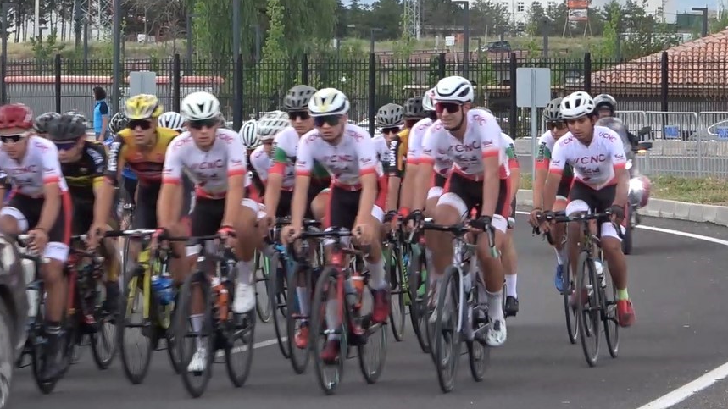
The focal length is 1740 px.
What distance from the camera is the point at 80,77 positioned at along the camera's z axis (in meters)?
51.8

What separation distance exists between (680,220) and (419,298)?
1489 cm

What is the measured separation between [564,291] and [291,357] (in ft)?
7.18

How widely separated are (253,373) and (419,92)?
111 ft

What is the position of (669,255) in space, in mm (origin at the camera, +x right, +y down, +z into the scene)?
(3693, 616, 21187)

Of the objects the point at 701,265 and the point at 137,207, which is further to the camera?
the point at 701,265

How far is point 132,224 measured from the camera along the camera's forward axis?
44.0 feet

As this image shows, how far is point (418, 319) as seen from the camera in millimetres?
13089

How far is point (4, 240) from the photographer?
32.1ft

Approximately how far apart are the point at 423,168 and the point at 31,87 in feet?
138

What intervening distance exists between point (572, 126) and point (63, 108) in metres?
41.3

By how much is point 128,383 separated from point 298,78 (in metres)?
35.2

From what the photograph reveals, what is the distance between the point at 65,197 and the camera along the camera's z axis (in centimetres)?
1111

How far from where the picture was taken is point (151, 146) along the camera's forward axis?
497 inches

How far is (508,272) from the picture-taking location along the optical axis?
41.8 feet

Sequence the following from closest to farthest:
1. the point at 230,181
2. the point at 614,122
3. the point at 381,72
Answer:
the point at 230,181
the point at 614,122
the point at 381,72

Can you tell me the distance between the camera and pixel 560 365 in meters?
12.3

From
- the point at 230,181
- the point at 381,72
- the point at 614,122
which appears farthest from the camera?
the point at 381,72

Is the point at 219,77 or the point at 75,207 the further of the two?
the point at 219,77

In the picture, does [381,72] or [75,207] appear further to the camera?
[381,72]

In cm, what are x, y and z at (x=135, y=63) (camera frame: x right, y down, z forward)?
(-666, -412, 5045)

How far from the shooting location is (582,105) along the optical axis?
12948mm

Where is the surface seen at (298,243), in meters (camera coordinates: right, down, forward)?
(-0.42, 0.25, 11.20)
